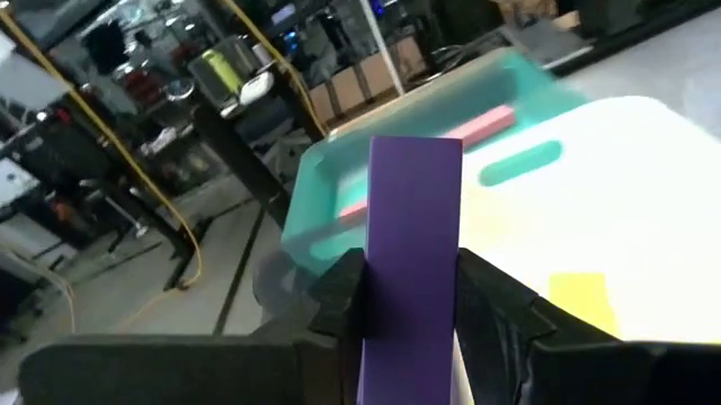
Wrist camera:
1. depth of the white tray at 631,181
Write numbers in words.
Twenty-four centimetres
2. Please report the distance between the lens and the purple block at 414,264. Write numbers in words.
Nine centimetres
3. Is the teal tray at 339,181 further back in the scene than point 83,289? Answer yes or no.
No
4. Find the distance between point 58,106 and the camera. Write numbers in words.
One hundred sixty-eight centimetres
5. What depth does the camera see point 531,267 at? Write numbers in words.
Twenty-five centimetres
